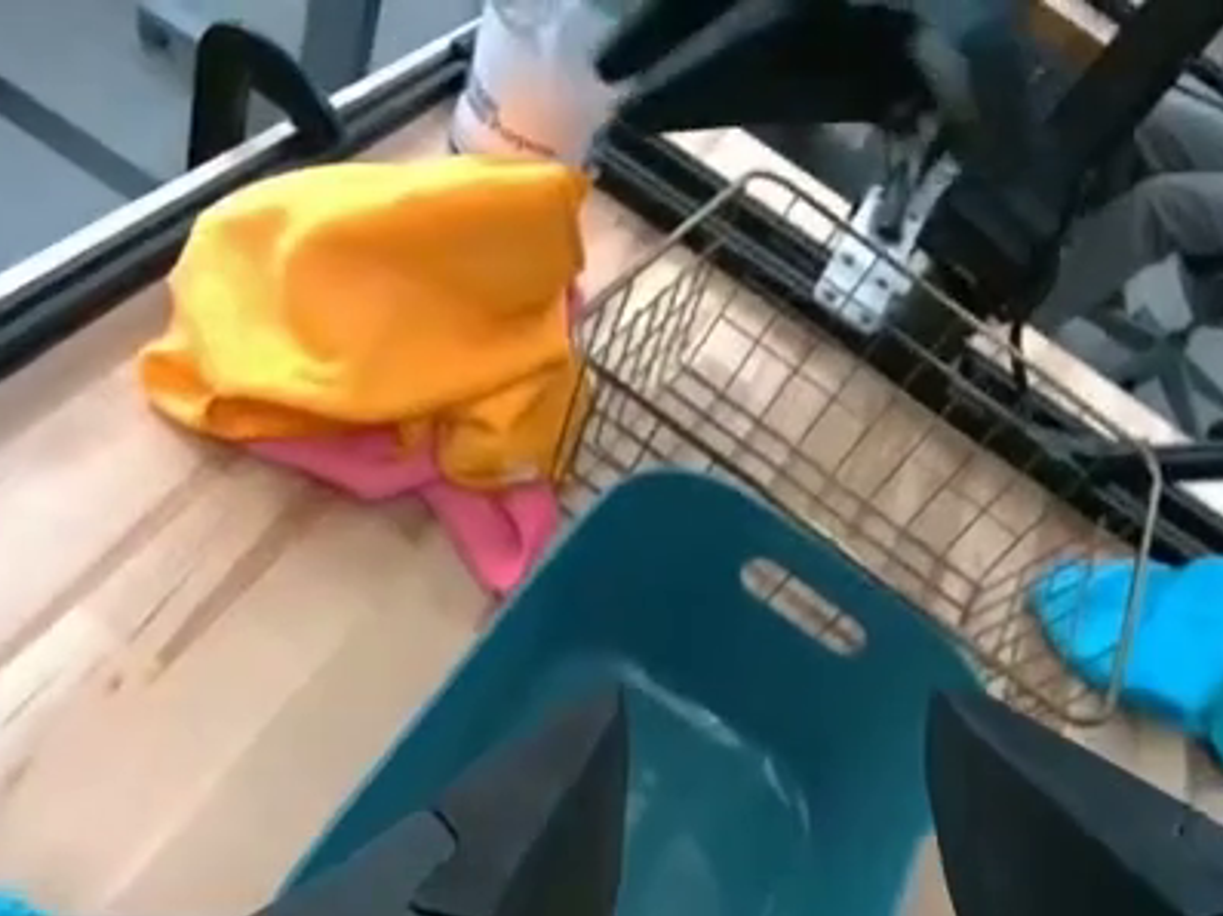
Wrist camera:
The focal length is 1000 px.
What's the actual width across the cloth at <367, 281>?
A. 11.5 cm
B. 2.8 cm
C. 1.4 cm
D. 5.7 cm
A.
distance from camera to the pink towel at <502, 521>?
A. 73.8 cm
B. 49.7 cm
B.
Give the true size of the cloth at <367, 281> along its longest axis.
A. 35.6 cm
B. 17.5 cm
B.
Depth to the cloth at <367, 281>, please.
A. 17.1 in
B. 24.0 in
A.
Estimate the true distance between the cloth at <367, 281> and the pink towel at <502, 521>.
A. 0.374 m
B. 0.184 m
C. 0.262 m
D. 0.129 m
D.
